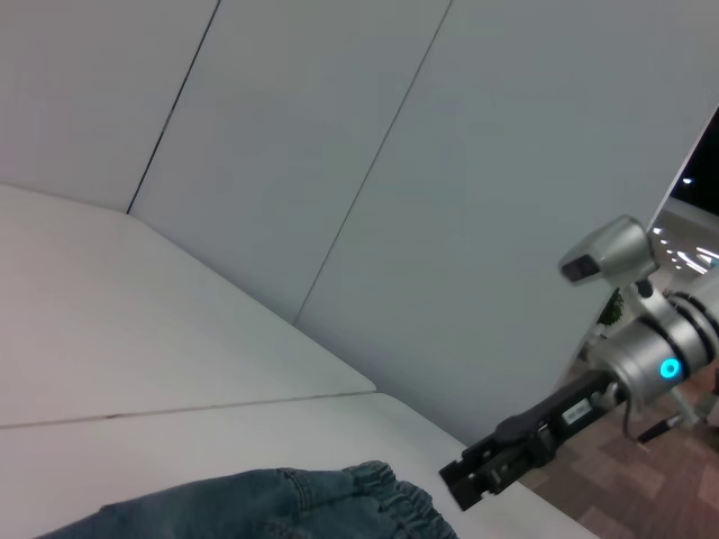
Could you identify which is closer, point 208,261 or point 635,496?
point 208,261

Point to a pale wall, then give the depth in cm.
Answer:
(449, 168), 92.8 cm

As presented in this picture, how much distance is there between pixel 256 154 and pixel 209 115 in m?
0.111

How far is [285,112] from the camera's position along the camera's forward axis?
1.048 meters

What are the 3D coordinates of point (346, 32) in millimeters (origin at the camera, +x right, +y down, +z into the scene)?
(-8, -353, 1006)

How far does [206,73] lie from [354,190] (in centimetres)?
33.2

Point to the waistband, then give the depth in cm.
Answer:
(376,494), 53.6 cm

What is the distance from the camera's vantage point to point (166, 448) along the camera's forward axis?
0.512 m

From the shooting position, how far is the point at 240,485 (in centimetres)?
46.7

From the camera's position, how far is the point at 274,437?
24.40 inches

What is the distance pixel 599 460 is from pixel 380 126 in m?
3.296

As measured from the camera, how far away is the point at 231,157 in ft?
3.563

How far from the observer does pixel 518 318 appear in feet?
2.862

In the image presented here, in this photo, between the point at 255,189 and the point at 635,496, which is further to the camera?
the point at 635,496

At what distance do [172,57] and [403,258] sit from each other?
1.597 feet

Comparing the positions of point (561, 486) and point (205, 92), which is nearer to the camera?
point (205, 92)

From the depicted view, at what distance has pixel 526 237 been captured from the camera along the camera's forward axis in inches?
34.44

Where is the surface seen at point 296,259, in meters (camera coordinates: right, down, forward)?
(-0.085, -0.020, 1.029)

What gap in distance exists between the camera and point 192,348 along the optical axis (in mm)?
728
